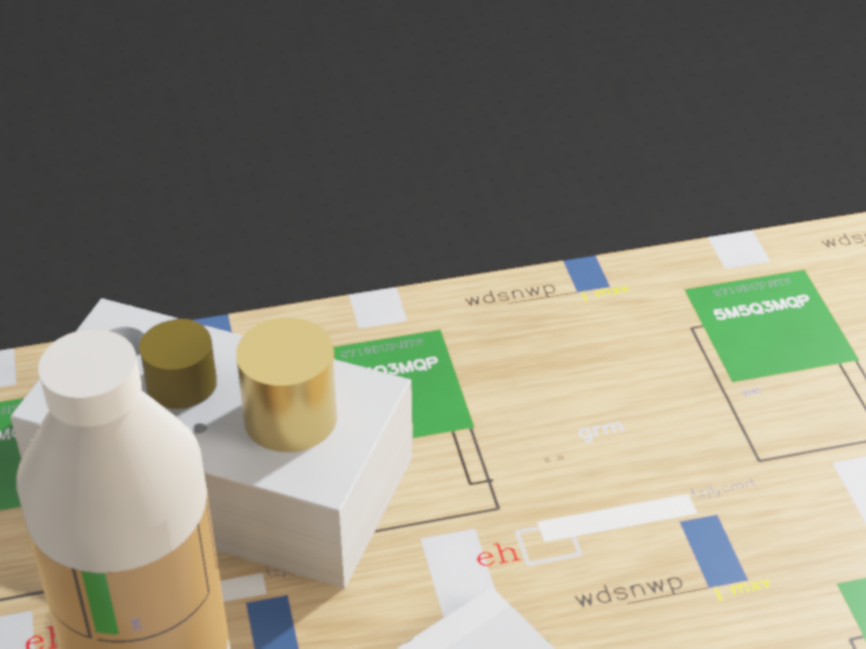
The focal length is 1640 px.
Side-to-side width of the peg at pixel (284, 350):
1.5 inches
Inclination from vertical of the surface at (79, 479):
28 degrees
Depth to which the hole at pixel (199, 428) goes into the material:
0.2 inches
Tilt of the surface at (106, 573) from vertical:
1 degree
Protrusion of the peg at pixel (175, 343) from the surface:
0.9 inches
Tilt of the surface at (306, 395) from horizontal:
90 degrees
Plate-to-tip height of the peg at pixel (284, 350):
1.5 inches
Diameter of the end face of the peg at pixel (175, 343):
1.1 inches
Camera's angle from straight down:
47 degrees
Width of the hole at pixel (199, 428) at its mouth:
0.2 inches
